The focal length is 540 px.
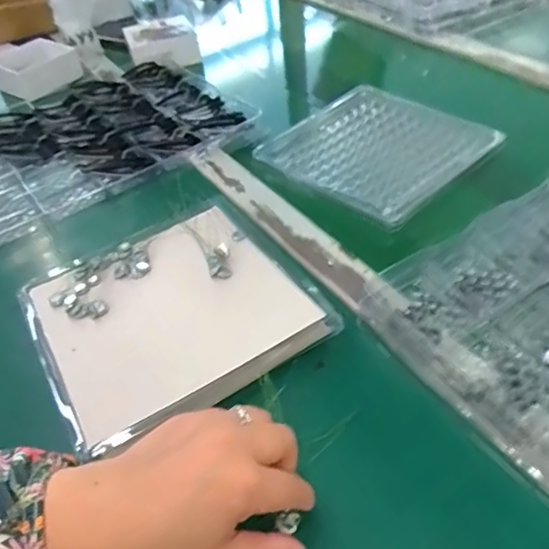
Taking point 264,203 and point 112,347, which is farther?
point 264,203

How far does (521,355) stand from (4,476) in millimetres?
331

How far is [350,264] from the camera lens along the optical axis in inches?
19.47

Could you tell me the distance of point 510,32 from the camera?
91.3 cm

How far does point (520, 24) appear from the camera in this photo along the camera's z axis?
92.4cm

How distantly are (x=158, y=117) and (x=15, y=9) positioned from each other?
580 millimetres

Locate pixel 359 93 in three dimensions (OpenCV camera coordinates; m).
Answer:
(0.117, -0.249, 0.737)

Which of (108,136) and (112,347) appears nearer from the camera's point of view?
(112,347)

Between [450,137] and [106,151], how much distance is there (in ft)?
1.391

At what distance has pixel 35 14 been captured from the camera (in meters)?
1.080

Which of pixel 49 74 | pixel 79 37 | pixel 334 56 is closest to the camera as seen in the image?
pixel 49 74

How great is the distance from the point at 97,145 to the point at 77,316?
1.056ft

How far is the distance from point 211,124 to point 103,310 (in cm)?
33.5

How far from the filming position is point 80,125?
2.411 feet

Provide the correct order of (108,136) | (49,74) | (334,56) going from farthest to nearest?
(334,56), (49,74), (108,136)

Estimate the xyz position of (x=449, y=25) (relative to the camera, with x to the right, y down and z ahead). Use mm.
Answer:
(281, -400, 865)

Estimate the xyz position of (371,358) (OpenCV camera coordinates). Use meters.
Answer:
(0.075, 0.065, 0.417)

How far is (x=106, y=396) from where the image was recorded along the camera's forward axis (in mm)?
376

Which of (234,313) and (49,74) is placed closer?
(234,313)

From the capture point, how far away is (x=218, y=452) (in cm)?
27.4

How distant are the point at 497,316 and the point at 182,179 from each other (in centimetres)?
35.4

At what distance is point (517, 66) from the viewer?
75.7 centimetres

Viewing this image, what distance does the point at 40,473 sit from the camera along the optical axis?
10.91 inches
